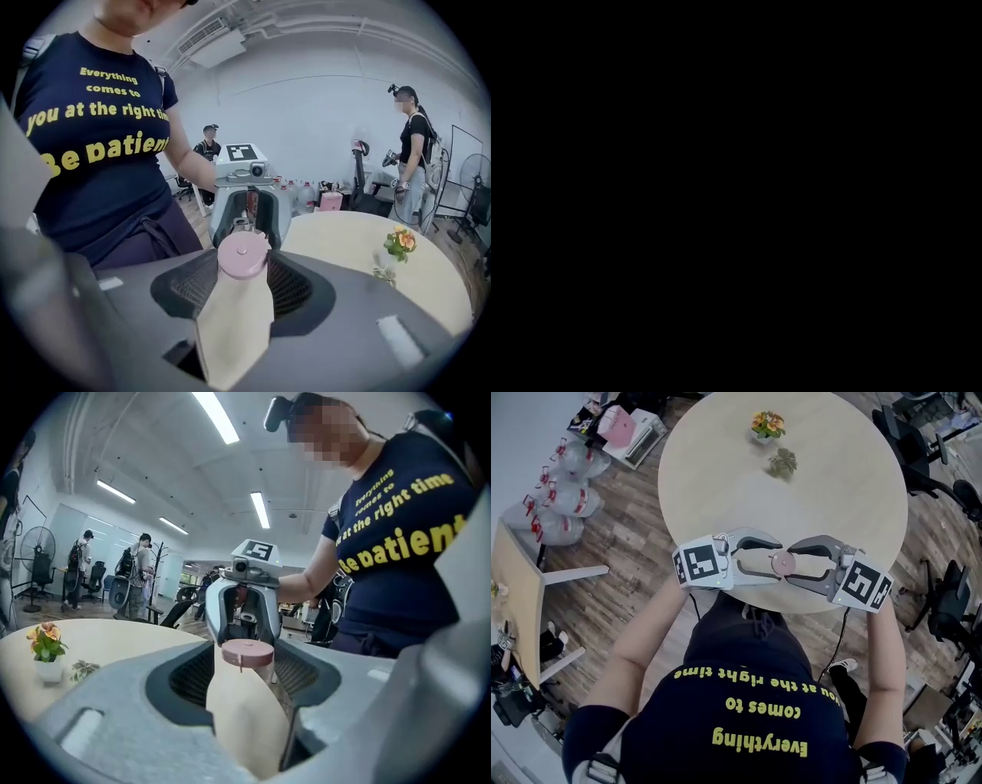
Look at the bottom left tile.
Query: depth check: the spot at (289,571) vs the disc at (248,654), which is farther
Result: The spot at (289,571).
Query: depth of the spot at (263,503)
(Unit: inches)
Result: 79.6 inches.
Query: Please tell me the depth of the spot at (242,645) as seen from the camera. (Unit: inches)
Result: 3.6 inches.
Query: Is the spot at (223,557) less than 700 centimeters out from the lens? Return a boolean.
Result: True
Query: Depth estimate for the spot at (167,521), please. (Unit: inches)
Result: 121.0 inches.
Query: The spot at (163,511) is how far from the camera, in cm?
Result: 338.2 centimeters.
